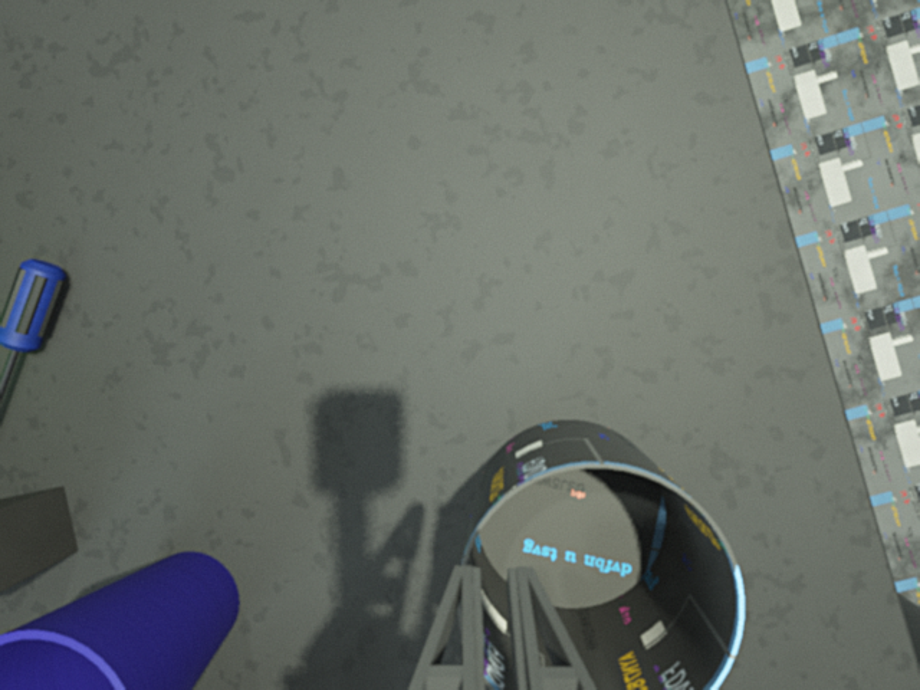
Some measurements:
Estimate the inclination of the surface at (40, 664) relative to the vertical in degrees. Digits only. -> 6
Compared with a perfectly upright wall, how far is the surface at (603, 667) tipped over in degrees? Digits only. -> 0
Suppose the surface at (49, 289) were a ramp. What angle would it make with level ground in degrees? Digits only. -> 68
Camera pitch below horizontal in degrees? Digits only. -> 85
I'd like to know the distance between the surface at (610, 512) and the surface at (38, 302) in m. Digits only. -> 0.300
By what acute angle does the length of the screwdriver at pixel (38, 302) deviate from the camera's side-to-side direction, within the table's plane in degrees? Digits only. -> 68
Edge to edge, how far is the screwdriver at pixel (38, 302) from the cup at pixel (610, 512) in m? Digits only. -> 0.232
